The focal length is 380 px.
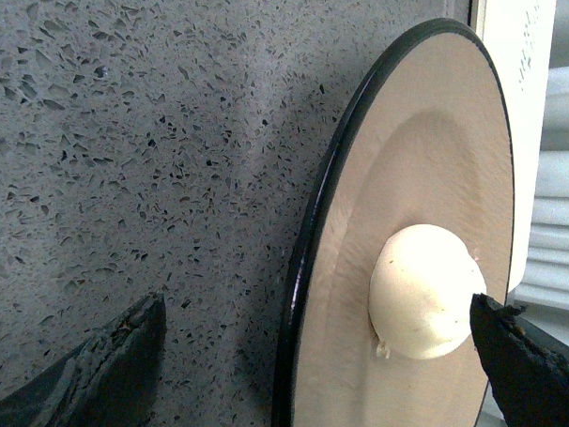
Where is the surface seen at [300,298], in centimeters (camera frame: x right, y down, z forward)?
(0.4, 1.8, 8.0)

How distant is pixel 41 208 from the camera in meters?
0.087

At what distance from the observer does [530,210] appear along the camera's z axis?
500mm

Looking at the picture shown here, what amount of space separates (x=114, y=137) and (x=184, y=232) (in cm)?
3.4

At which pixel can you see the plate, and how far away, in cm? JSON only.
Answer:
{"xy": [346, 300], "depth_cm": 14.9}

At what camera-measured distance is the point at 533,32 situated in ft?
1.491

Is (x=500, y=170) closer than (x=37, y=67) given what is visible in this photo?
No

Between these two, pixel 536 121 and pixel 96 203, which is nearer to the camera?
pixel 96 203

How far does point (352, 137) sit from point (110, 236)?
6.8 cm

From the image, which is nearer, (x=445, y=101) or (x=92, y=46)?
(x=92, y=46)

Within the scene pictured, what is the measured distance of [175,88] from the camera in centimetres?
11.0

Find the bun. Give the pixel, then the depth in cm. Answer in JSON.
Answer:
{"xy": [422, 293], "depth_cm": 14.1}

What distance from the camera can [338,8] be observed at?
16.7cm

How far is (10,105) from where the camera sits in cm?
8.1

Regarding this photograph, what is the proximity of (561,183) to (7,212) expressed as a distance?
0.606 metres

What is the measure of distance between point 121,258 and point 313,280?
5.4cm

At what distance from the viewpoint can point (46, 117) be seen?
86mm

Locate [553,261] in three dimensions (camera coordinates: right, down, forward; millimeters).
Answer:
(369, 66, 512)

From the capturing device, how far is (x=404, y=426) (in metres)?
0.184
